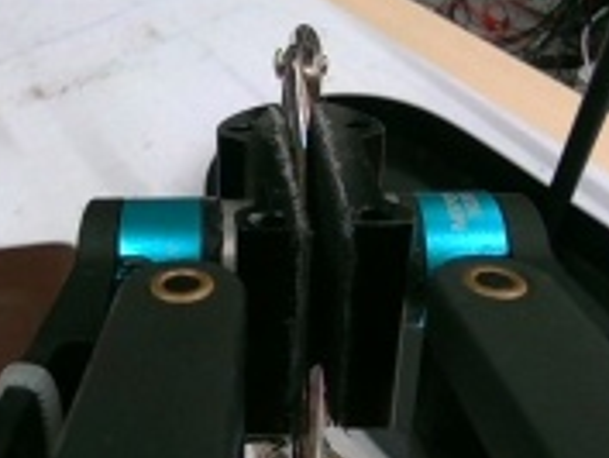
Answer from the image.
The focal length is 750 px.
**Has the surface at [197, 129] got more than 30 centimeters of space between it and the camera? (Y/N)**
Y

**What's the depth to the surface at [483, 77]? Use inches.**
about 20.6 inches

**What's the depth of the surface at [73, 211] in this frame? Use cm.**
about 40.8 centimeters

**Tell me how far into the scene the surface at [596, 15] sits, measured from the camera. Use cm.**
about 161.7 centimeters

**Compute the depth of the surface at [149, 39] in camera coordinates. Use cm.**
about 52.7 centimeters

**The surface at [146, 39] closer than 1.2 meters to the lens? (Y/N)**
Y

